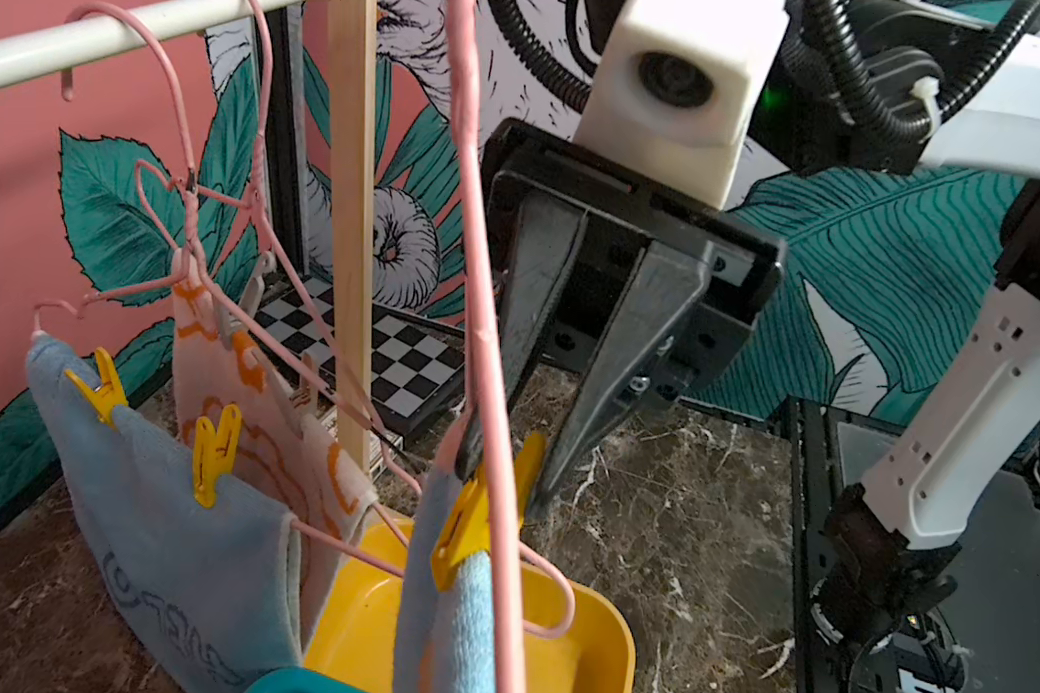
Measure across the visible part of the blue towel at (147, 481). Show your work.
True span ≈ 24.8 cm
Opposite edges: (44, 336), (279, 666)
Apparent span = √((279 - 44)² + (666 - 336)²) = 405 px
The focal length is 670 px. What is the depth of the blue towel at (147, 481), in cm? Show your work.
Distance = focal length · true span / apparent span = 670 · 24.8 / 405 = 41.0 cm
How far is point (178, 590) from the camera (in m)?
0.451
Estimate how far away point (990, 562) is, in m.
0.715
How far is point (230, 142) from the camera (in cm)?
85.1
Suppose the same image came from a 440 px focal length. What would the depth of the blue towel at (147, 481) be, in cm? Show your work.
Distance = focal length · true span / apparent span = 440 · 24.8 / 405 = 26.9 cm
